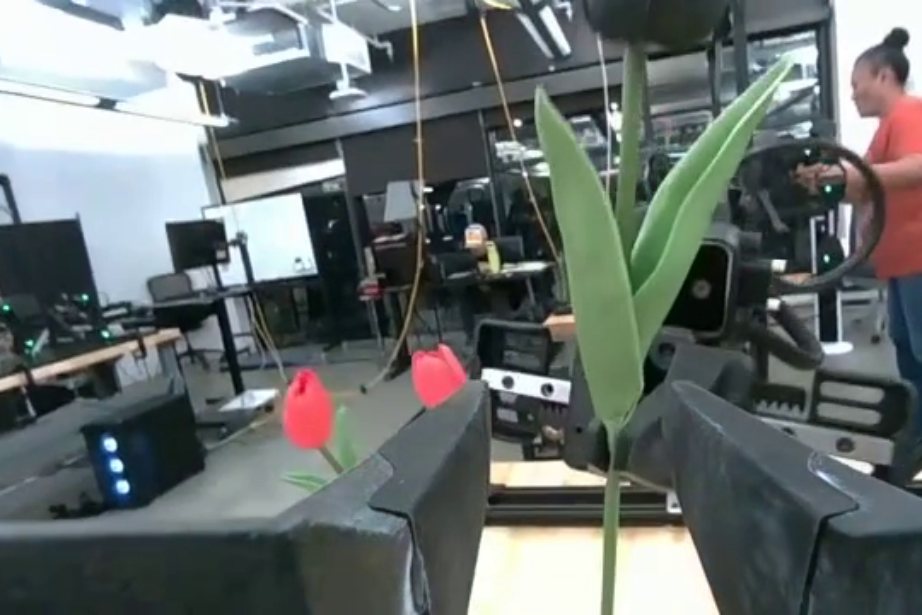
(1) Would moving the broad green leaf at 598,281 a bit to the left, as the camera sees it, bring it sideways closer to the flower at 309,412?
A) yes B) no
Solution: A) yes
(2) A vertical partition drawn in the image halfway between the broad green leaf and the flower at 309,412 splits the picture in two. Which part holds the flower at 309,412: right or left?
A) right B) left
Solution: B) left
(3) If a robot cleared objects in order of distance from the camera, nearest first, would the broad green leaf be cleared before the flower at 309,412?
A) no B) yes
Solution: B) yes
